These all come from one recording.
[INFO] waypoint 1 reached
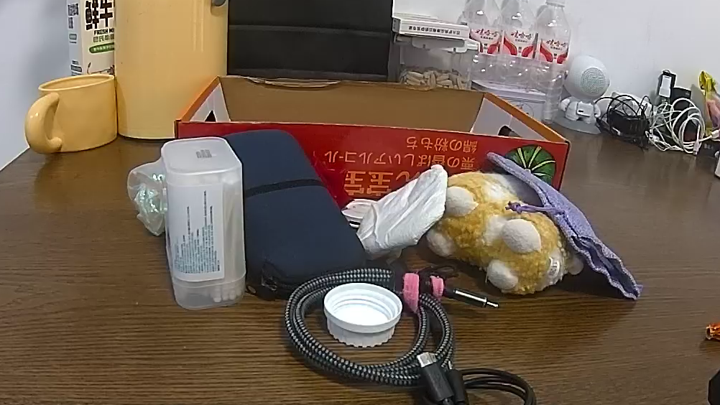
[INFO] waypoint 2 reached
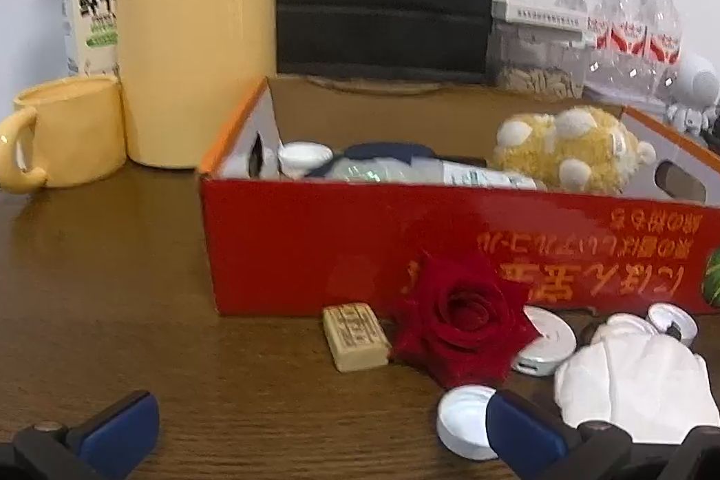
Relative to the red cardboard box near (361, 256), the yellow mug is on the left in the image.
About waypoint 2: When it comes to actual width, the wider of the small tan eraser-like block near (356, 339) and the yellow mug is the yellow mug.
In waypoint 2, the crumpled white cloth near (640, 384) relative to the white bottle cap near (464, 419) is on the right.
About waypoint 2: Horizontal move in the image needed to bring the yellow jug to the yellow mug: left.
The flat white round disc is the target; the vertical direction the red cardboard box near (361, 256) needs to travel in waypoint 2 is down.
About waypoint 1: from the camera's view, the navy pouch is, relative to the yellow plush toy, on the left.
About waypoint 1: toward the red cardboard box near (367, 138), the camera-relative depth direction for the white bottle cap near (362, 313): farther
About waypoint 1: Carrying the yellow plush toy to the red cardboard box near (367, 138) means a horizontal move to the left in the frame.
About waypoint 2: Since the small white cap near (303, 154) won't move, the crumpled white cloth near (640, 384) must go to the left in the image to meet it.
